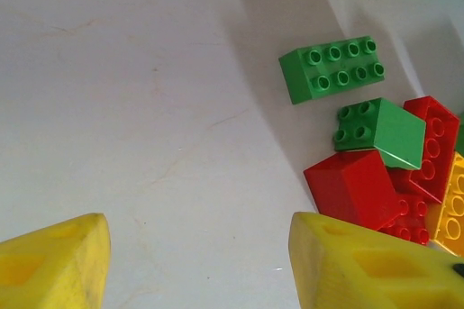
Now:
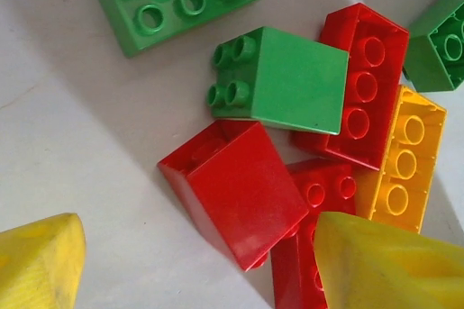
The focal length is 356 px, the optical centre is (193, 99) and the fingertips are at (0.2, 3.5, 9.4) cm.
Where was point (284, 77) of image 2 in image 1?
[391, 129]
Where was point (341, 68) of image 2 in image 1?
[422, 131]
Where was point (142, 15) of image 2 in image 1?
[319, 80]
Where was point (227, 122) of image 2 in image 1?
[347, 153]
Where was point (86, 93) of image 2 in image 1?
[271, 120]
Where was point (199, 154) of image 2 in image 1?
[336, 166]
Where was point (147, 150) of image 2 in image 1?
[298, 162]
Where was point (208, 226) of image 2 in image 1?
[340, 208]
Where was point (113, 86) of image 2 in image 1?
[284, 119]
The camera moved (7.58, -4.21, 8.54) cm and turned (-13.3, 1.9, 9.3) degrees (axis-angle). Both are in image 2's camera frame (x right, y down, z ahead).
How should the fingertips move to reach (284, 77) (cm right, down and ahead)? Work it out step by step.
Match in image 1: (391, 129)
Lens distortion: small
Without the rotation = (391, 129) rotated by (13.3, -1.9, -9.3) degrees = (375, 15)
Disparity in x = 375 - 284 = 91 px
Pixels from centre = 375 - 193 = 182 px
Depth = (focal length × move right - pixels from centre × move ahead) / disparity = (356 × 7.58 - 182 × 8.54) / 91 = (2698.48 - 1554.28) / 91 = 1144.2 / 91 = 12.6 cm
Right of the camera = (x - centre x) × depth / focal length = (284 - 193) × 12.6 / 356 = 3.2 cm
Down from the camera = (y - centre y) × depth / focal length = (77 - 99) × 12.6 / 356 = -0.8 cm
From the fingertips = (right, down, depth) - fingertips = (3.2, -0.8, 12.6) - (0.2, 3.5, 9.4) = (3.0, -4.3, 3.2) cm
If I closed now, would that point be between the fingertips? no
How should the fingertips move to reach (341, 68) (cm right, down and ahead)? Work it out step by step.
Match in image 1: (422, 131)
Lens distortion: too large to triangulate
Depth ≈ 13.1 cm
Right of the camera = (x - centre x) × depth / focal length = (341 - 193) × 13.1 / 356 = 5.4 cm
Down from the camera = (y - centre y) × depth / focal length = (68 - 99) × 13.1 / 356 = -1.1 cm
From the fingertips = (right, down, depth) - fingertips = (5.4, -1.1, 13.1) - (0.2, 3.5, 9.4) = (5.2, -4.6, 3.7) cm
If I closed now, would that point be between the fingertips? no
